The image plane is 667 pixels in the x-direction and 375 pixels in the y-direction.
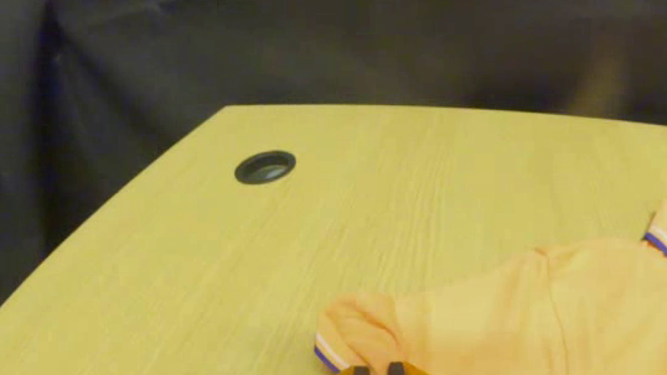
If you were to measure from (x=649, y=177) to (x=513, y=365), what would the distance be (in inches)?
8.98

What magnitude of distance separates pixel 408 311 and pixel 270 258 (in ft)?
0.339

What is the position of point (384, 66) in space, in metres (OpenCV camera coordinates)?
(0.058, -0.164, 0.447)

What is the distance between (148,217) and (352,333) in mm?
222

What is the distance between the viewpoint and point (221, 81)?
54.6cm

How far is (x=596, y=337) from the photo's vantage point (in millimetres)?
147

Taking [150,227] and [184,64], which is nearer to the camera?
[150,227]

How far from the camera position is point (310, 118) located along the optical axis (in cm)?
43.2

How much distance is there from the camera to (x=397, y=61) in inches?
17.25

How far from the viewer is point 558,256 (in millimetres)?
196

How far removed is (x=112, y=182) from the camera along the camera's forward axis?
0.744m

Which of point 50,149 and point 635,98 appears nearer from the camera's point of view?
point 635,98

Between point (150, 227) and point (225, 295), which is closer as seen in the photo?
point (225, 295)

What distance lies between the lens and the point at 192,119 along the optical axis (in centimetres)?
60.4

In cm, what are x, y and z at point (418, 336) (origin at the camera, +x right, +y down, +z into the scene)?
(3.8, 7.8, 16.8)

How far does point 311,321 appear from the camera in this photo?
200 mm

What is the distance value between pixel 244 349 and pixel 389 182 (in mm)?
179
